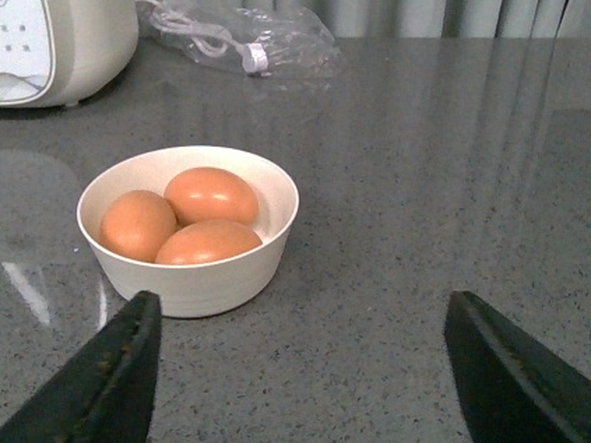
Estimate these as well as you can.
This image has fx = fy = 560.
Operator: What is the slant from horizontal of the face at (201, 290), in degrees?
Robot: 73
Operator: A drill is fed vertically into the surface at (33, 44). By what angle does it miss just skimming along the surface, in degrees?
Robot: 2
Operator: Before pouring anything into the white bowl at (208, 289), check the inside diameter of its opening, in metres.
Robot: 0.11
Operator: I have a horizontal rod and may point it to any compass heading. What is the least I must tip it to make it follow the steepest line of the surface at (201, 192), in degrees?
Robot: 31
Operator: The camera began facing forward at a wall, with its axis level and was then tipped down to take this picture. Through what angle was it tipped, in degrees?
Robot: 35
